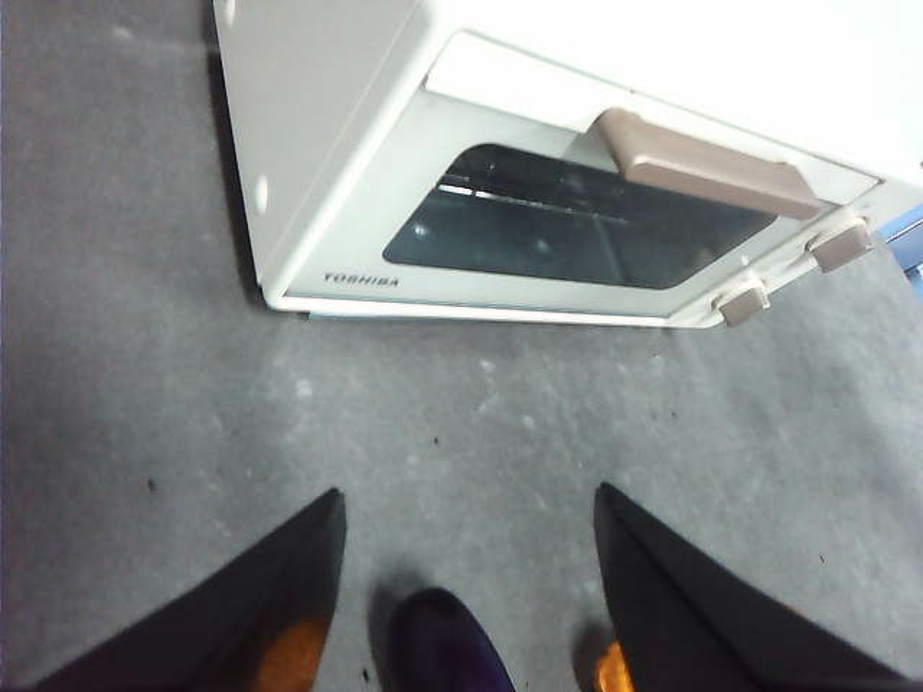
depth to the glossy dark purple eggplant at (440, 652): 279 mm.
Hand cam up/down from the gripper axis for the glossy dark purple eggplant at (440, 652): Down.
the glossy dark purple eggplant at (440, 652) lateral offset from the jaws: 15 mm left.
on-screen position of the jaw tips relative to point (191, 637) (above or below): Above.
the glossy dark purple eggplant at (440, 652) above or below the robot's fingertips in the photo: Below.
